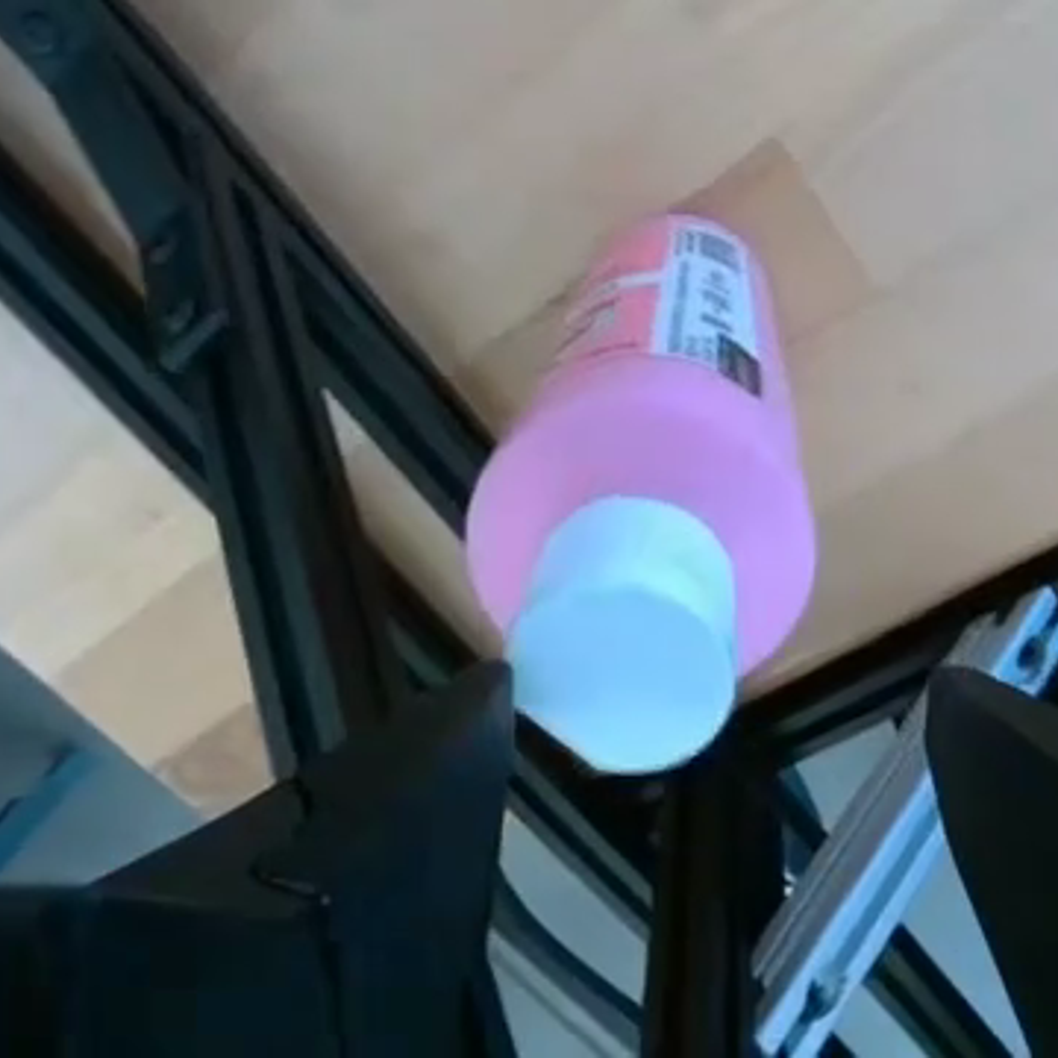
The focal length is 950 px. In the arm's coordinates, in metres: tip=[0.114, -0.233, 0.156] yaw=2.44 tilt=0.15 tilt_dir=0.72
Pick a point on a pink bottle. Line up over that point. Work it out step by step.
Pink bottle: at (665, 442)
Spot straight below the gripper: (716, 701)
Error right in the picture: about -0.005 m
Error up in the picture: about 0.020 m
Picture right, in the arm's axes = (cos(yaw), sin(yaw)) = (cos(2.44), sin(2.44)) = (-0.764, 0.645)
Picture up, in the arm's axes = (-sin(yaw), cos(yaw)) = (-0.645, -0.764)
Move = error right * picture right + error up * picture up = -0.005 * (-0.764, 0.645) + 0.020 * (-0.645, -0.764) = (-0.009, -0.019) m
Goal = tip + move = (0.114, -0.233) + (-0.009, -0.019) = (0.105, -0.252) m
Length of the move = sqrt((-0.009)^2 + (-0.019)^2) = 0.021 m
Already lined up (within 0.02 m)? 0.021 >= 0.02, so no
